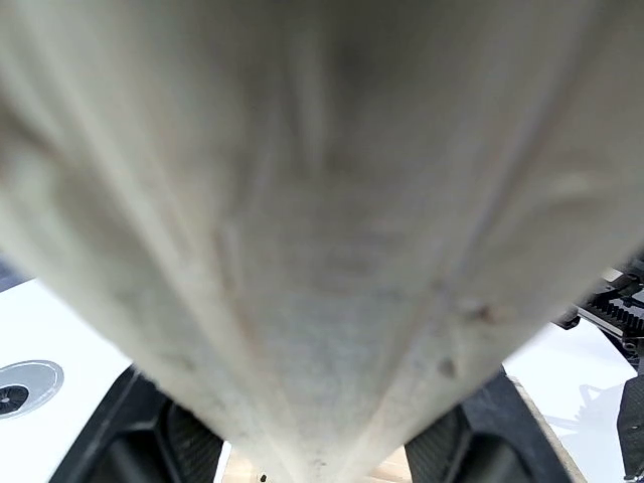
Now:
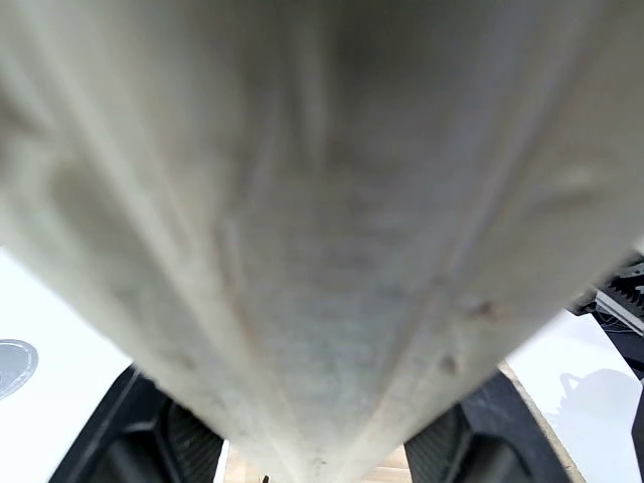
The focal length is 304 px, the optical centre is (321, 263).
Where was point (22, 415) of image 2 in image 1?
[47, 427]
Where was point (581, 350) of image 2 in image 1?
[597, 362]
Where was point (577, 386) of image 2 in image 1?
[597, 397]
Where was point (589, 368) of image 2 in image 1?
[607, 379]
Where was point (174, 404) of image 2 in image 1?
on the gripper
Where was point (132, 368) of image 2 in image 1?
on the gripper
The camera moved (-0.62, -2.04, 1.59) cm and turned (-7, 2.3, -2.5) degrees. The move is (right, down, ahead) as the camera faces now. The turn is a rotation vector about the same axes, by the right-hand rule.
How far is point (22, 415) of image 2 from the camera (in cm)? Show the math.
Match in image 1: (47, 427)
Lens distortion: small
Without the rotation = (47, 427) rotated by (7, -2.3, 2.5) degrees = (34, 375)
Shift in y = 375 - 415 = -40 px
Pixels from centre = 375 - 263 = 112 px
Depth = (focal length * move down - pixels from centre * move ahead) / shift = (304 * (-2.04) - 112 * 1.59) / (-40) = (-620.16 - 178.08) / (-40) = -798.24 / (-40) = 20.0 cm
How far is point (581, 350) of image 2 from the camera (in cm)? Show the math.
Match in image 1: (597, 362)
Lens distortion: small
Without the rotation = (597, 362) rotated by (7, -2.3, 2.5) degrees = (564, 330)
Shift in y = 330 - 350 = -20 px
Pixels from centre = 330 - 263 = 67 px
Depth = (focal length * move down - pixels from centre * move ahead) / shift = (304 * (-2.04) - 67 * 1.59) / (-20) = (-620.16 - 106.53) / (-20) = -726.69 / (-20) = 36.3 cm
